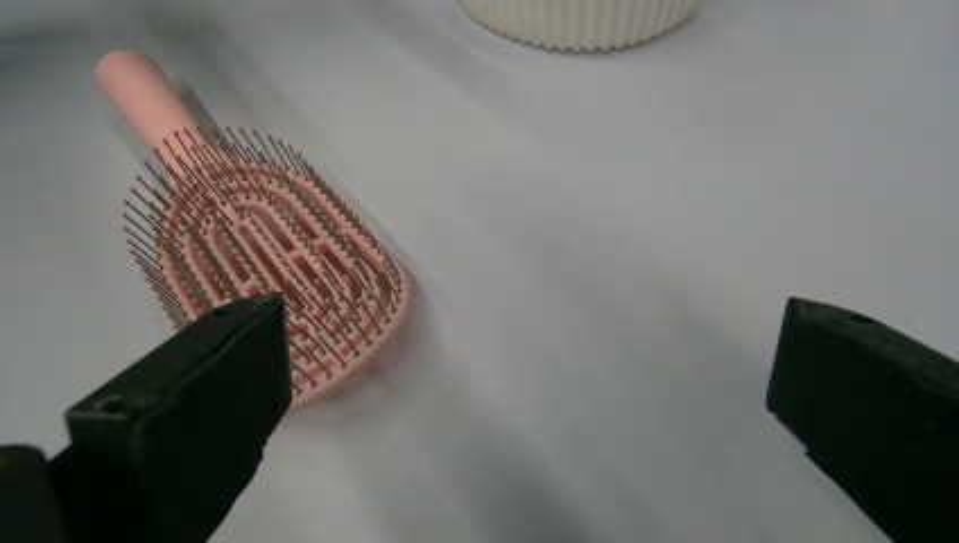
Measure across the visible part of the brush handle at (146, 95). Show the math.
True size ≈ 2.5 cm
Opposite edges: (122, 114), (167, 79)
Size in pixels = √((167 − 122)² + (114 − 79)²) = 57 px
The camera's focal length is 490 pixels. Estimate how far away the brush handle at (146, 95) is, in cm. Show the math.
Depth = focal length × true size / size in pixels = 490 × 2.5 / 57 = 21.5 cm
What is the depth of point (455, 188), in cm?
20.5
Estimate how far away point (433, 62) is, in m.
0.257
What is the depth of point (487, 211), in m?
0.196
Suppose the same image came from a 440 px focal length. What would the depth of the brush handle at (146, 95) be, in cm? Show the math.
Depth = focal length × true size / size in pixels = 440 × 2.5 / 57 = 19.3 cm
